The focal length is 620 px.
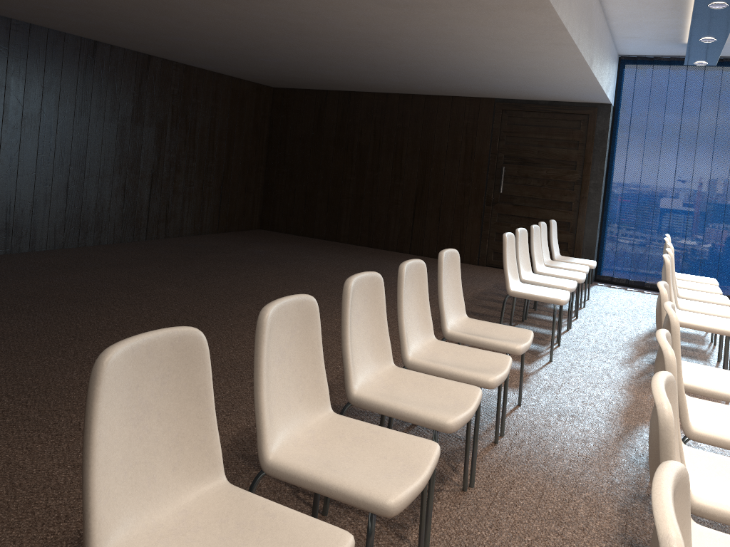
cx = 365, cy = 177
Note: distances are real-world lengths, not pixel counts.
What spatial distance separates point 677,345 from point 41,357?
3.44 metres

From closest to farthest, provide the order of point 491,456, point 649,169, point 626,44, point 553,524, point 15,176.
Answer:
point 553,524
point 491,456
point 15,176
point 626,44
point 649,169

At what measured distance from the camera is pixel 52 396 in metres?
3.22

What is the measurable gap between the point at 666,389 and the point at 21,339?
388cm

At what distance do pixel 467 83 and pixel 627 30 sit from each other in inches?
76.0

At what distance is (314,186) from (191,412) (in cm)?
872

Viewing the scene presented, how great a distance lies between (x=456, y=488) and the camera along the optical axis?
271 cm

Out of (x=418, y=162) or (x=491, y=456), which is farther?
(x=418, y=162)

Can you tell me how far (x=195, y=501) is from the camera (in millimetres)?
1588

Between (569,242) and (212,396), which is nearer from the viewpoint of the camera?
(212,396)

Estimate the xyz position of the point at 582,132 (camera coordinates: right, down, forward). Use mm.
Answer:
(2981, -608, 8579)

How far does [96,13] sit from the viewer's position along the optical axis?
571cm

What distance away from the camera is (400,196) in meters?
9.68

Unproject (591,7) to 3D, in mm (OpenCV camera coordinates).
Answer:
(2016, -1512, 5565)

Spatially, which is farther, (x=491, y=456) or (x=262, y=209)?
(x=262, y=209)

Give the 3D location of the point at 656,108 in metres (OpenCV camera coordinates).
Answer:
(3.91, -0.92, 8.37)

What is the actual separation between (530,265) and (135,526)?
4.86 metres

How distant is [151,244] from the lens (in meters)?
8.13

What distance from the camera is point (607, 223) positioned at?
8.60 metres

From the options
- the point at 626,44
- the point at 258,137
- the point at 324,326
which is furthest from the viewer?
the point at 258,137

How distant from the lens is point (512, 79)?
714 centimetres

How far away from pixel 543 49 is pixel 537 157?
3.73 metres

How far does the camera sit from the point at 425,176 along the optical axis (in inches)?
374
